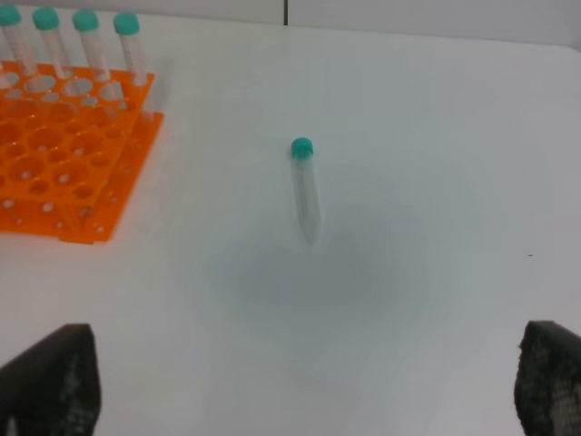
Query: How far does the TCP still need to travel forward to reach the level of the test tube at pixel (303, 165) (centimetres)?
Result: 37.0 cm.
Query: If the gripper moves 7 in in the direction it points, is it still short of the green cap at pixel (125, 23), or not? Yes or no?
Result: Yes.
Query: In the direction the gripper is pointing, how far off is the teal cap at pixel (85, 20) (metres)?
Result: 0.391 m.
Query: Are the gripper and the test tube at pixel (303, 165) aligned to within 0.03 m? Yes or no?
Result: No.
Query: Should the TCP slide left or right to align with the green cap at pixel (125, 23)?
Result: Left.
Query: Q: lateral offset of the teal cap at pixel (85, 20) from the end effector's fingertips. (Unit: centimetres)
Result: Left by 16.0 cm.
